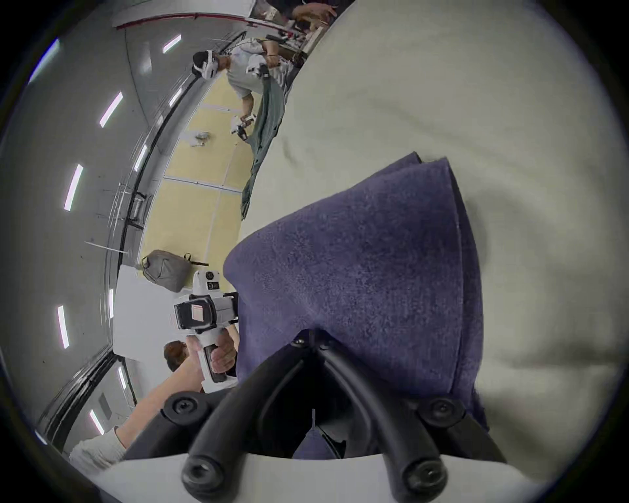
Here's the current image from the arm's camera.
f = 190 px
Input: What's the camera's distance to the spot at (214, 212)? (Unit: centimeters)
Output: 153.7 centimeters
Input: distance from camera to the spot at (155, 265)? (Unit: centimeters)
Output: 112.6 centimeters
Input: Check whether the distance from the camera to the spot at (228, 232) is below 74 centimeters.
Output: nope
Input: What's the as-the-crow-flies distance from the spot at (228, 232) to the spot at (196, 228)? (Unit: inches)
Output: 11.9 inches
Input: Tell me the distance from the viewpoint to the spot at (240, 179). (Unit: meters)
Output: 1.663 meters
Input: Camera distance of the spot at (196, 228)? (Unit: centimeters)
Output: 145.6 centimeters
